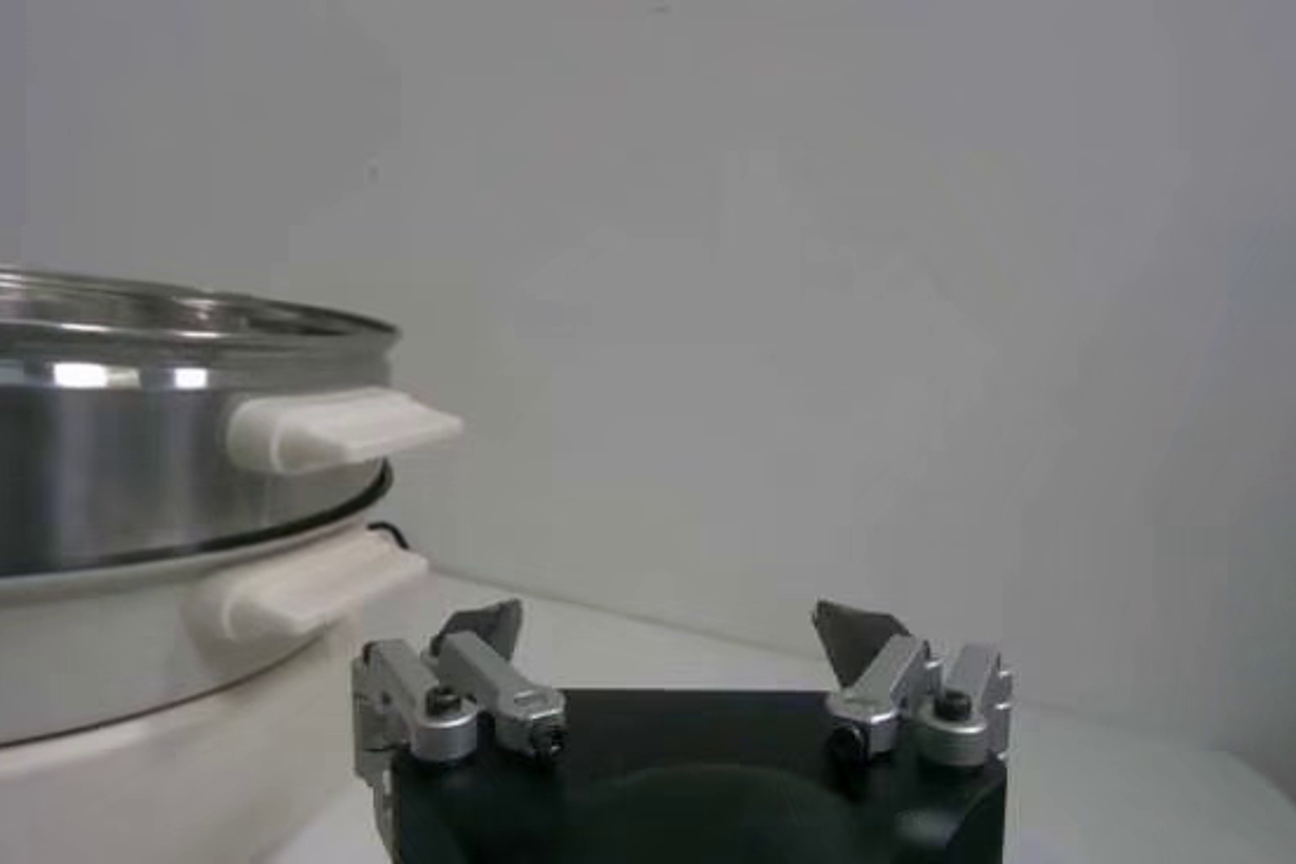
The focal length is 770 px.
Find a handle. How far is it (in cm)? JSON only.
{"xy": [327, 430], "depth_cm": 25.3}
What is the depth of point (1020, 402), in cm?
52.5
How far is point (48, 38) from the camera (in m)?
0.696
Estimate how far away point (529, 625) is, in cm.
58.6
